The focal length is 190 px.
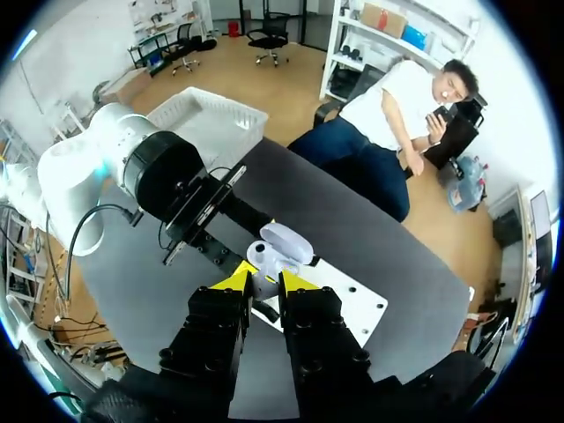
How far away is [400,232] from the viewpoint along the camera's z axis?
0.37m

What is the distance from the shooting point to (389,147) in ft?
2.53

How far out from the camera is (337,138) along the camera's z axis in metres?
0.77

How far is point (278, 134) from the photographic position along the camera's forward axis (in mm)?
1526

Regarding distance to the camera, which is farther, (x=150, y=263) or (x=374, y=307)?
(x=150, y=263)

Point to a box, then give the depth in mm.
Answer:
(206, 120), 521 mm

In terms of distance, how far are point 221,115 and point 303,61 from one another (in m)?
2.72

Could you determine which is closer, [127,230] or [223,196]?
[223,196]

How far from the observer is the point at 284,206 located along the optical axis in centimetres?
40.1

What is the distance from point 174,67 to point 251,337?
3.84 metres

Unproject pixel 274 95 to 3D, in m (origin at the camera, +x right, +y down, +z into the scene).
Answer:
(0.032, -1.191, 1.779)

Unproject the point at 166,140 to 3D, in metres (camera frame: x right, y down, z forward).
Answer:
(-0.080, -0.049, 0.120)

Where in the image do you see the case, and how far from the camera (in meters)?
(277, 250), 0.152 meters

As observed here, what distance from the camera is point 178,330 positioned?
0.920 feet

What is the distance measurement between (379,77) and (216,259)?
1207 mm

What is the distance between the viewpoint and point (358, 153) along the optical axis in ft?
2.59

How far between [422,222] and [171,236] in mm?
1678

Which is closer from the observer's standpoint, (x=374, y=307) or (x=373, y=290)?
(x=374, y=307)

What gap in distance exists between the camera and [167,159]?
121 millimetres
